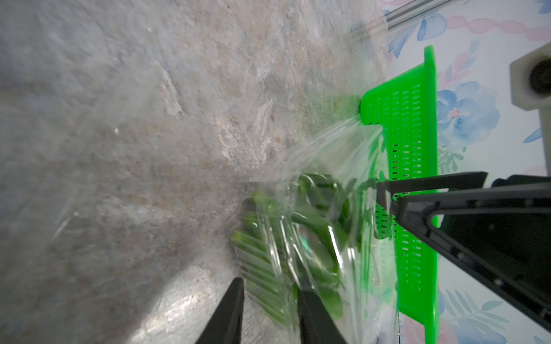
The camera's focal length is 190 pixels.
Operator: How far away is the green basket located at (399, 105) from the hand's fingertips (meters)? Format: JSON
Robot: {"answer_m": 0.280}
